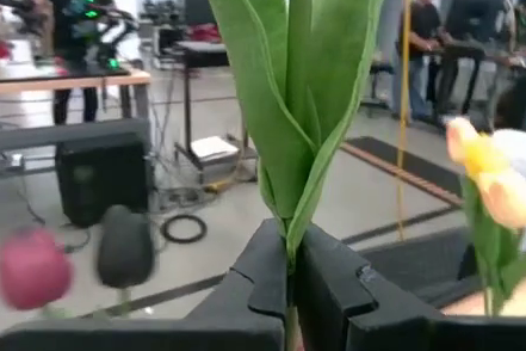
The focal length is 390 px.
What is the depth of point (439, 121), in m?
4.182
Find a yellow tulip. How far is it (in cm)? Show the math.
Location: (514, 202)
Edge pixels: (491, 215), (525, 180)
Apparent size = √((525 - 491)² + (215 - 180)²) = 49 px
Physical size ≈ 3.5 cm
Depth = focal length · physical size / apparent size = 390 · 3.5 / 49 = 27.9 cm
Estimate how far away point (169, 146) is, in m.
3.331
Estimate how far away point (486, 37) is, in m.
3.803
